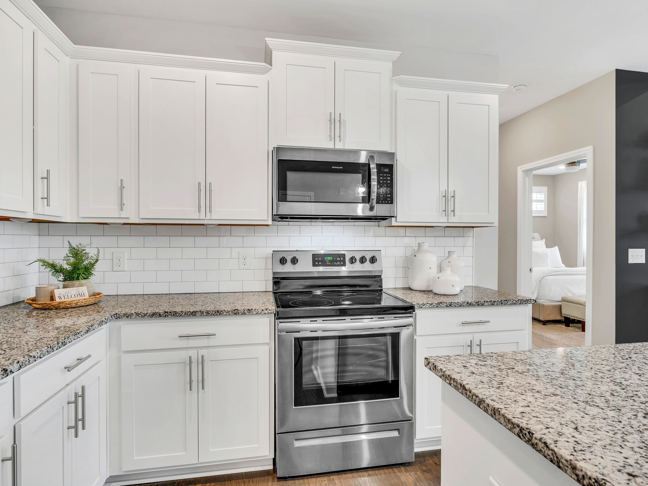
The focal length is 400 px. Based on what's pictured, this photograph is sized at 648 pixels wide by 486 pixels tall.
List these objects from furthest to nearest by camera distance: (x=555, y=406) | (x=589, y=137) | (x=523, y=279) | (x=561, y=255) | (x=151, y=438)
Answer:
(x=561, y=255), (x=523, y=279), (x=589, y=137), (x=151, y=438), (x=555, y=406)

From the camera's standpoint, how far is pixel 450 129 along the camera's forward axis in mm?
2624

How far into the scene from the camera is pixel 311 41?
2.77 metres

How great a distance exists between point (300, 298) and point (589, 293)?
8.68 feet

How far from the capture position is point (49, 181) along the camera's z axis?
78.7 inches

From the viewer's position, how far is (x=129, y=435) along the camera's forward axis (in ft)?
6.55

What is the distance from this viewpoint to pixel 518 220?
4.37m

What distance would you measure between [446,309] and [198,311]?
1.36 meters

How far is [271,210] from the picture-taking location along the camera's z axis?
2.40 m

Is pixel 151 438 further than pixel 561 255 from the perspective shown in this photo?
No

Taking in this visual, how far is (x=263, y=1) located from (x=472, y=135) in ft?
5.07

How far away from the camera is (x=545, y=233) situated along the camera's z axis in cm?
770

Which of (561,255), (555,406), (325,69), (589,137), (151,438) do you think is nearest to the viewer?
(555,406)

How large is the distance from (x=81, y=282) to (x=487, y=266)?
8.92ft

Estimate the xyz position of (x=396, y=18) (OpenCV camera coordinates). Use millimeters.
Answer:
(456, -1409, 2507)

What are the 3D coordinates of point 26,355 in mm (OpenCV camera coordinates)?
(-927, 352, 1281)

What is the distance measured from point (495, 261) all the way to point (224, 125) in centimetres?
223

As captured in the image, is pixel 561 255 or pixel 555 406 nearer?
pixel 555 406

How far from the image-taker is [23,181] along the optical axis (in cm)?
181

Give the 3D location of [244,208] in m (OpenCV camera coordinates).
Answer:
(-0.46, -0.20, 2.37)

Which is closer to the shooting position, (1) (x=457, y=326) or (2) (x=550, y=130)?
(1) (x=457, y=326)

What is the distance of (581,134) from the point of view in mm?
3523

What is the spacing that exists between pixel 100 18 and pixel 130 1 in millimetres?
294
